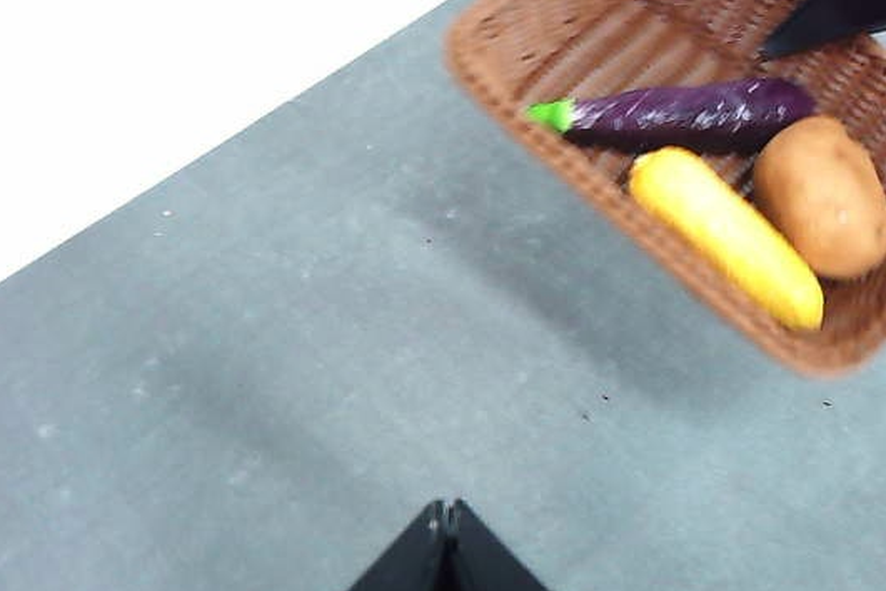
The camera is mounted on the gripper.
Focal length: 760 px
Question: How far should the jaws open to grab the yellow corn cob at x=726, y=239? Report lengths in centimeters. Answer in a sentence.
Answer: Width-wise, the yellow corn cob at x=726, y=239 comes in at 3.8 cm.

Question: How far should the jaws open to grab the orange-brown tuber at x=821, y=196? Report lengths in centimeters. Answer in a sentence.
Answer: Width-wise, the orange-brown tuber at x=821, y=196 comes in at 6.4 cm.

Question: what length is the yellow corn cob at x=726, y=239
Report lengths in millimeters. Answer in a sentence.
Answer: The real-world length of the yellow corn cob at x=726, y=239 comes to approximately 133 mm.

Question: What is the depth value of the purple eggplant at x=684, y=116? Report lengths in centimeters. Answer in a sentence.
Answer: The distance from the camera to the purple eggplant at x=684, y=116 is 46.6 cm.

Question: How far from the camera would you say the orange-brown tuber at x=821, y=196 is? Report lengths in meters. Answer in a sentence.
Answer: The camera is separated from the orange-brown tuber at x=821, y=196 by 0.425 m.

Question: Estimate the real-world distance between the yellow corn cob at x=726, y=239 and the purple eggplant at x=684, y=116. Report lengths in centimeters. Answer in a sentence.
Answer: The real-world distance between the yellow corn cob at x=726, y=239 and the purple eggplant at x=684, y=116 is approximately 9.3 cm.

